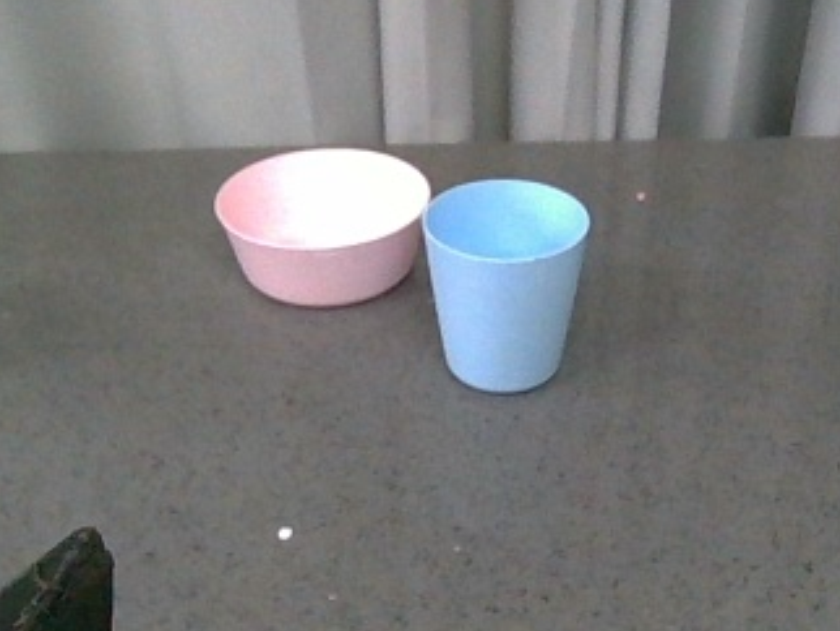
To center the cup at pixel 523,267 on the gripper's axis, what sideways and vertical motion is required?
Right 2.1 cm and down 13.6 cm.
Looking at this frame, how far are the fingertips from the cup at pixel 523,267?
Approx. 35.3 cm.
